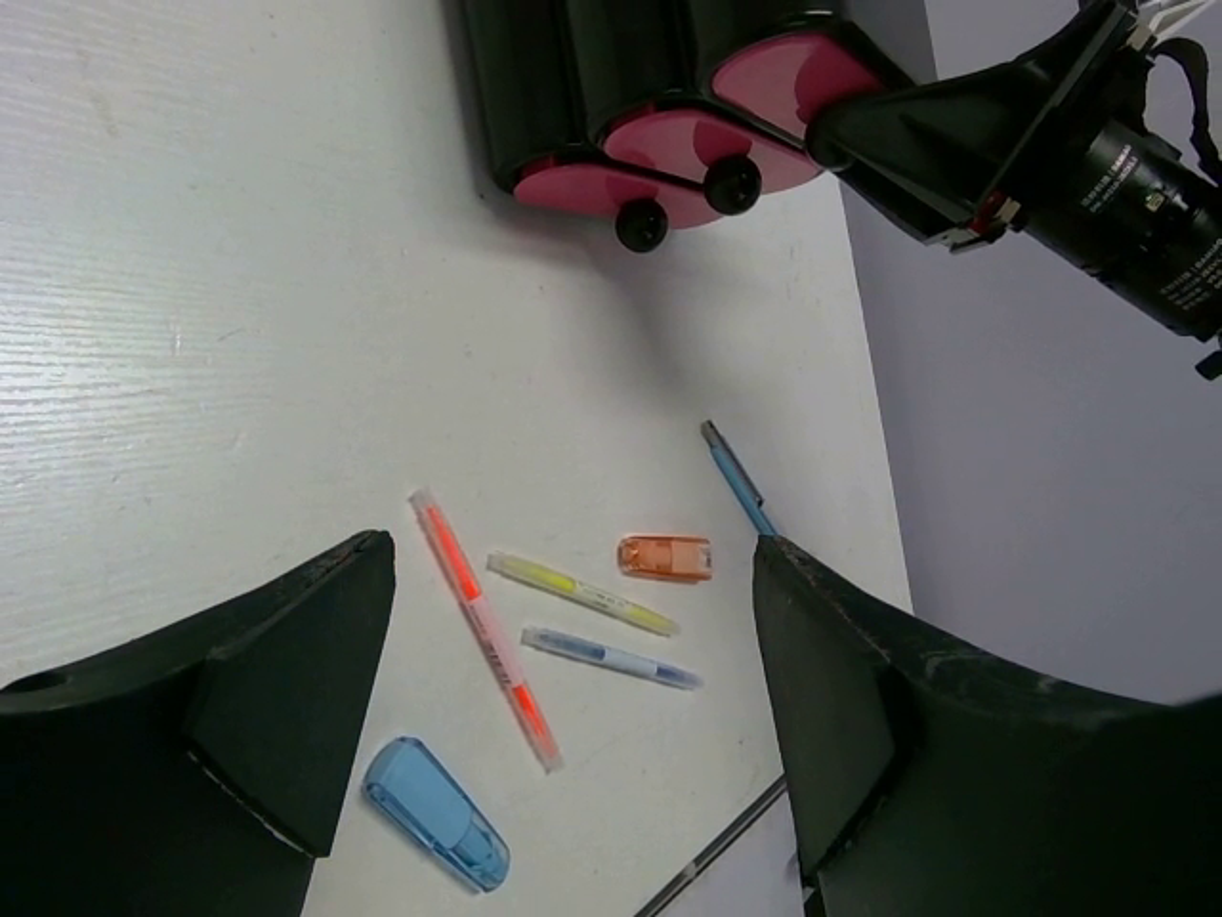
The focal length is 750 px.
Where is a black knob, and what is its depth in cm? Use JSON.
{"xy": [642, 224], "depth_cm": 41.7}
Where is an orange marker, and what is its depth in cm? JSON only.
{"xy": [503, 654], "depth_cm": 34.2}
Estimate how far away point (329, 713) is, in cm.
11.5
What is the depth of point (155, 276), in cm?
25.4
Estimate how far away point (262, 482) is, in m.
0.274
